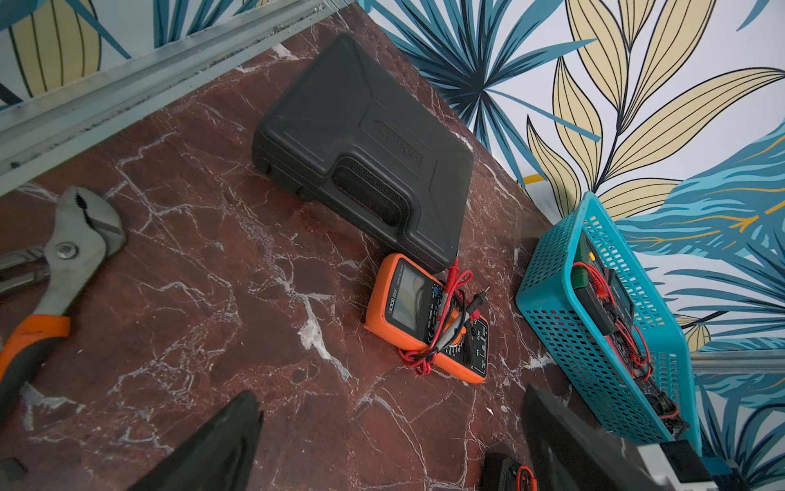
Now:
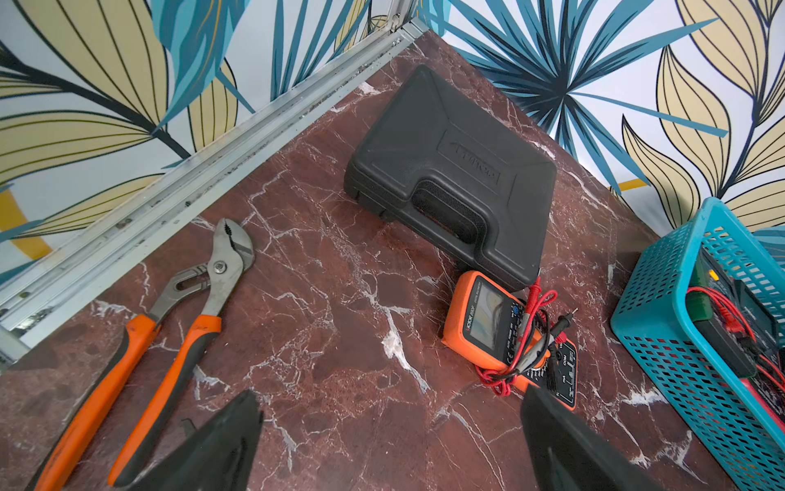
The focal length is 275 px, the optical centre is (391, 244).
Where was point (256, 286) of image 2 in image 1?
[128, 274]
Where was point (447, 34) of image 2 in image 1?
[373, 12]
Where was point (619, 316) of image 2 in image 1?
[522, 293]
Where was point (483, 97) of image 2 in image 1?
[409, 82]
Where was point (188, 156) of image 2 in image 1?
[17, 101]
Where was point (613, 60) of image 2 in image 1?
[521, 63]
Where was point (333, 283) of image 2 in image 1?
[238, 270]
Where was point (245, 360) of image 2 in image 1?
[111, 369]
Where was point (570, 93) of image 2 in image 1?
[486, 90]
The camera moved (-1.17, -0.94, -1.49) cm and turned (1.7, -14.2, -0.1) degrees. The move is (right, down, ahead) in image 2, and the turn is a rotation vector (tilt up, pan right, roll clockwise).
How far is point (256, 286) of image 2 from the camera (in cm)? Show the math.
In image 1: (128, 274)
Lens distortion: small
Without the rotation = (128, 274) rotated by (-1.7, 14.2, 0.1) degrees = (235, 276)
Parallax in x = 235 - 256 = -21 px
Pixels from centre = 235 - 391 = -156 px
Depth = (focal length · move right - pixels from centre · move ahead) / parallax = (275 · (-1.17) - (-156) · (-1.49)) / (-21) = (-321.75 - 232.44) / (-21) = -554.19 / (-21) = 26.4 cm
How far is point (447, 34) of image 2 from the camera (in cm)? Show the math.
In image 1: (373, 12)
Lens distortion: small, but non-square pixels can throw off triangulation
Depth by eye ≈ 51.3 cm
